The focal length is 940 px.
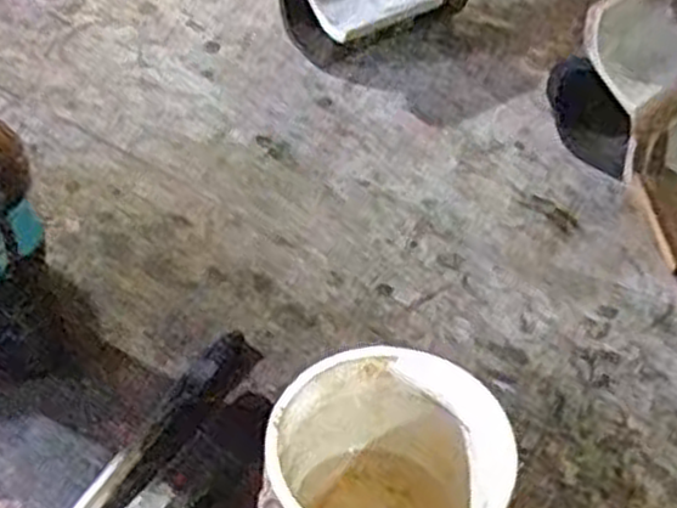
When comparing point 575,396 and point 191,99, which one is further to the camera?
point 191,99

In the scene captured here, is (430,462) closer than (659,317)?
Yes

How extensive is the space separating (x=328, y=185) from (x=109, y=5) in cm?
25.2

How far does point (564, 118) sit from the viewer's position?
654mm

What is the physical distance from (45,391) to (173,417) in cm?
7.3

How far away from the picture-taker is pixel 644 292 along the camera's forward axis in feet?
1.902

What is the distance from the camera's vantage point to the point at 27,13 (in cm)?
71.6

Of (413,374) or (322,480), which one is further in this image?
(322,480)

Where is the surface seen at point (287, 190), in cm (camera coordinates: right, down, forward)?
(-3.4, -4.1, 61.2)

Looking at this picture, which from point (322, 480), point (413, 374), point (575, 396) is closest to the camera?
point (413, 374)

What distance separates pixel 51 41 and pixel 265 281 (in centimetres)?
27.8

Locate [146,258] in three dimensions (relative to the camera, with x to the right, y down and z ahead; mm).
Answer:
(-118, 3, 568)

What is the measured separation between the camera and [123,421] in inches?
19.29

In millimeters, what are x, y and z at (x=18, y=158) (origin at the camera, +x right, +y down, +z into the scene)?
(-140, -42, 400)

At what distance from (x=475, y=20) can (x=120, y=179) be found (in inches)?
11.87

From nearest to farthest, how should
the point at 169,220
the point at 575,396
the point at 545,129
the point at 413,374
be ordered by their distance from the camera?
the point at 413,374 < the point at 575,396 < the point at 169,220 < the point at 545,129

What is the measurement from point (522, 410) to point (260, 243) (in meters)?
0.185

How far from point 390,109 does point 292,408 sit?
33.9 centimetres

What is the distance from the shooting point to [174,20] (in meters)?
0.726

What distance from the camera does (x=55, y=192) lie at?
0.597 m

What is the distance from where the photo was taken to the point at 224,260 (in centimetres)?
57.2

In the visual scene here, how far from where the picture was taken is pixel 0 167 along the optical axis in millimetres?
398

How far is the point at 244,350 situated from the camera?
52.2cm
